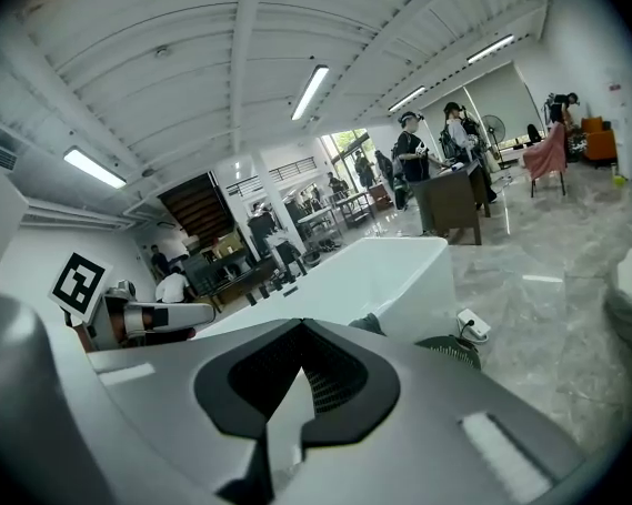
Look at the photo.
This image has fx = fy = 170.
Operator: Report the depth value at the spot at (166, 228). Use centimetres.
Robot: I'd estimate 363.3 centimetres.
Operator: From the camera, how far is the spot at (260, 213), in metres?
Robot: It's roughly 3.465 metres from the lens.
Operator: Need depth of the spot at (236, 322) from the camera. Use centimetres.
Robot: Somewhere near 96.1 centimetres.
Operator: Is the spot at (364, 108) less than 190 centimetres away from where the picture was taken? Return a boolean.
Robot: False
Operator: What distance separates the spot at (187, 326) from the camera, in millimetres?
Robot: That's 142 millimetres.
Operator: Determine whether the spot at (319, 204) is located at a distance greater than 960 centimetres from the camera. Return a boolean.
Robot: False
